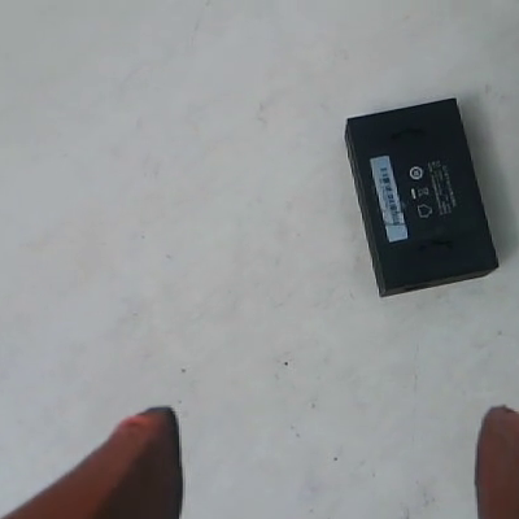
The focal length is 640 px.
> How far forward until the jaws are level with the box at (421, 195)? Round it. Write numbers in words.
seven inches
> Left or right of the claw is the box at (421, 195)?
right
